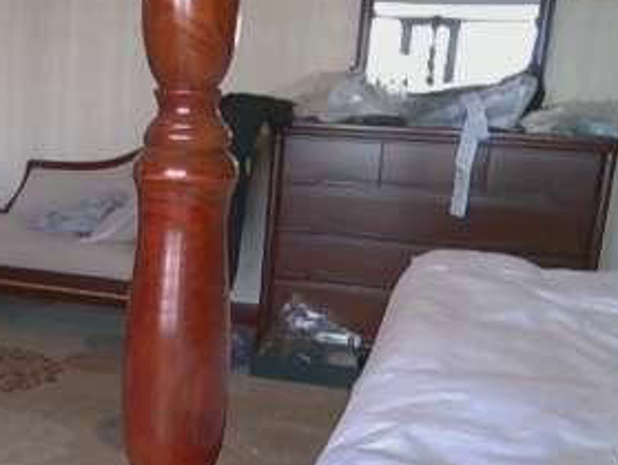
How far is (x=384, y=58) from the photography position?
11.949 ft

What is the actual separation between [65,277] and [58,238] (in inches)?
7.17

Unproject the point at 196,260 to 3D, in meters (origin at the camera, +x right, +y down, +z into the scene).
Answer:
(-0.096, 0.023, 0.741)

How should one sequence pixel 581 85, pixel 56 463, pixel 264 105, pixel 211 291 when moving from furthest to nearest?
pixel 581 85, pixel 264 105, pixel 56 463, pixel 211 291

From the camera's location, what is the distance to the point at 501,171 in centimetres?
320.3

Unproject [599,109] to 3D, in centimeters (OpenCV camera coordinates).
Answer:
(95.2, -39.6, 320.9)

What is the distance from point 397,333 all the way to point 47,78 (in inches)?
124.24

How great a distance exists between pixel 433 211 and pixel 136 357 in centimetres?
257.8

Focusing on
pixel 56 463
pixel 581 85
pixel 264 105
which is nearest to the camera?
pixel 56 463

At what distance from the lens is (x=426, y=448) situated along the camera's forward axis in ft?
2.322

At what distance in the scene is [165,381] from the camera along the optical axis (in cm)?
74.2

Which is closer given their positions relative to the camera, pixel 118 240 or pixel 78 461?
pixel 78 461

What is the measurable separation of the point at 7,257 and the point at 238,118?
3.353 ft

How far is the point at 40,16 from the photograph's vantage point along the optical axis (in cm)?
388.4

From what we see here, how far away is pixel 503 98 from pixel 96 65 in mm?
1738

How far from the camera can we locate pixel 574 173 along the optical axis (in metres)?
3.174

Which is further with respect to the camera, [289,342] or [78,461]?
[289,342]

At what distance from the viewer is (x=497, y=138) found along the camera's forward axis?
319.6 cm

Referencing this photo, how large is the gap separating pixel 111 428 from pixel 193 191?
1.826 metres

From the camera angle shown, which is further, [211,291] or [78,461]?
[78,461]

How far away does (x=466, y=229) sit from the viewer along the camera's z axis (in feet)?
10.614

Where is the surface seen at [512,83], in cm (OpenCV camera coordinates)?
(67.8, -49.8, 324.0)

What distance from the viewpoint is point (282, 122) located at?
3.254 m
